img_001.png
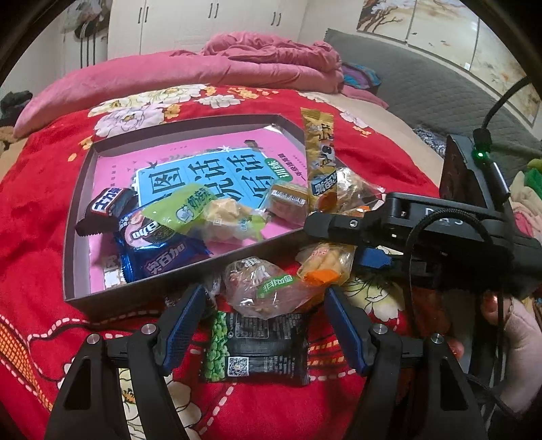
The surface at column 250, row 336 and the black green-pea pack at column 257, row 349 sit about 9 mm from each other.
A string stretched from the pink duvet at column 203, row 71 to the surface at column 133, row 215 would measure 593 mm.
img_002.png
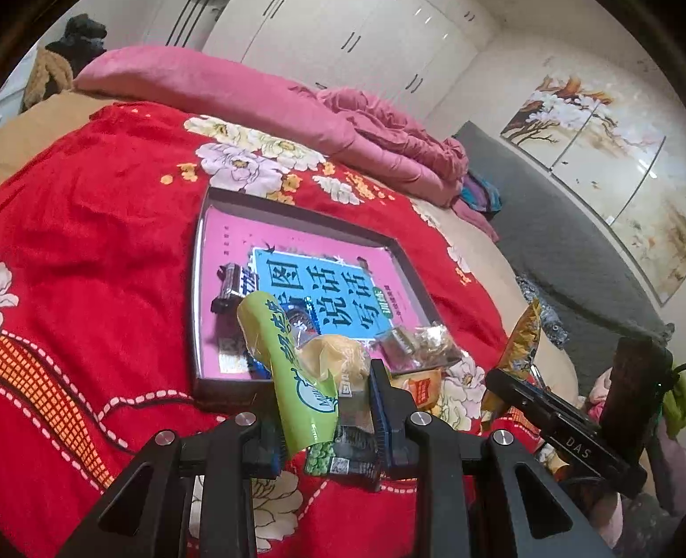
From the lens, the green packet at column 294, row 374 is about 88 mm away.
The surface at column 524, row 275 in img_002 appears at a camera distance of 1224 mm.
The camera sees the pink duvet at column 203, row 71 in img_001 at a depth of 481 mm.
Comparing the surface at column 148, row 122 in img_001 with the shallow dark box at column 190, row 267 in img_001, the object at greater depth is the surface at column 148, row 122 in img_001.
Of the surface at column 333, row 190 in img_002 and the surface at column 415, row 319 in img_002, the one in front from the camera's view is the surface at column 415, row 319 in img_002.
